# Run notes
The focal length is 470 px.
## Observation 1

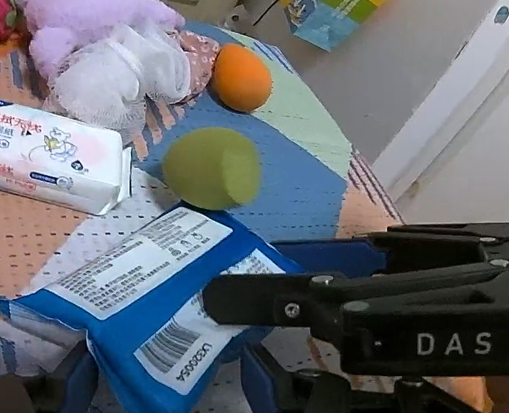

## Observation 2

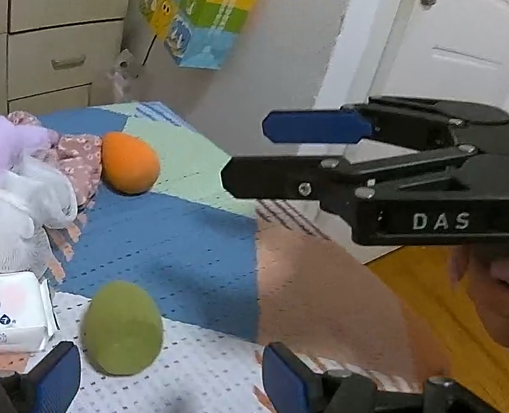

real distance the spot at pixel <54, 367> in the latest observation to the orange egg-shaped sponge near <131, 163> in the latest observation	235 millimetres
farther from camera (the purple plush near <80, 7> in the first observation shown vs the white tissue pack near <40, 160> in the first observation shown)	the purple plush
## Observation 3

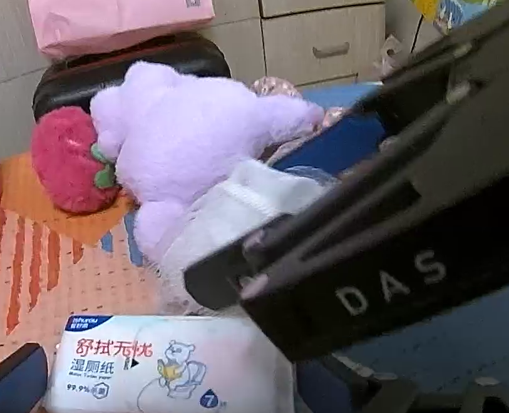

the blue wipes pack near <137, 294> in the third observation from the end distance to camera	161 millimetres
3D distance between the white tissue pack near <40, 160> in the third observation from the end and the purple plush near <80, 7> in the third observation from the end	109 millimetres
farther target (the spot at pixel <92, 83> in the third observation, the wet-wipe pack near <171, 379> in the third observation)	the spot at pixel <92, 83> in the third observation
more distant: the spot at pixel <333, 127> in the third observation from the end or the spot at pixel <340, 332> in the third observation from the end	the spot at pixel <333, 127> in the third observation from the end
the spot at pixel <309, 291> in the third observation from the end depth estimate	147 millimetres
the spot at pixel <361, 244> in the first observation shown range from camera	213 millimetres
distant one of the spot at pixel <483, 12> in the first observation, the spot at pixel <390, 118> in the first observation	the spot at pixel <390, 118> in the first observation
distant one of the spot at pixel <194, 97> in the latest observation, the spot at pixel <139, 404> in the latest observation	the spot at pixel <194, 97> in the latest observation
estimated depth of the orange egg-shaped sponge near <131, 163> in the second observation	336 millimetres
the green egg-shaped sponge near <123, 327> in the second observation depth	218 millimetres
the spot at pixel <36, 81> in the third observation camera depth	888 millimetres
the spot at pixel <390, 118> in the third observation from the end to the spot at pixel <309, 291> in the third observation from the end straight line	777 millimetres
